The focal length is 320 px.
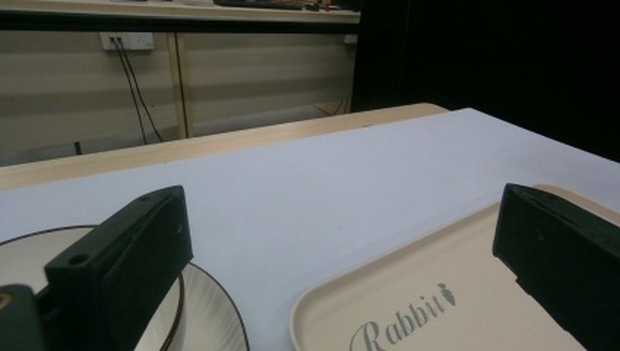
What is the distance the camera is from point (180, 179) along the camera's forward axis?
345mm

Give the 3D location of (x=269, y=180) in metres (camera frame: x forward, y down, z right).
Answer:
(0.360, 0.006, -0.046)

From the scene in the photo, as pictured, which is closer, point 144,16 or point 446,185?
point 446,185

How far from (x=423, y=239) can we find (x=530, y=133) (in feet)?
1.420

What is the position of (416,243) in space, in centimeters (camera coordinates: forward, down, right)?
(27.7, 6.0, 9.3)

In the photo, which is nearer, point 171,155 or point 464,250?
point 464,250

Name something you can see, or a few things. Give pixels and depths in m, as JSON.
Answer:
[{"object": "plate", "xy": [211, 307], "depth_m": 0.193}]

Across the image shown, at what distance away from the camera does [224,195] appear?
1.077 ft

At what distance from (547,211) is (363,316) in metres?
0.171

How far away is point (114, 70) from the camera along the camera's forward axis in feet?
4.003

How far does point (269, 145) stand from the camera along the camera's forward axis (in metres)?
0.433

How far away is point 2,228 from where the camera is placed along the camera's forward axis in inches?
10.24

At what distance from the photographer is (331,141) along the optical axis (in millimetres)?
464

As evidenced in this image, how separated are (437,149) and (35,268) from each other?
462 millimetres

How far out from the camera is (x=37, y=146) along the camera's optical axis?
119.3 centimetres

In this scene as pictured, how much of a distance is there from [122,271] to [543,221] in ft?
0.302

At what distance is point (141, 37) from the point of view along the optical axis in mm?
1195
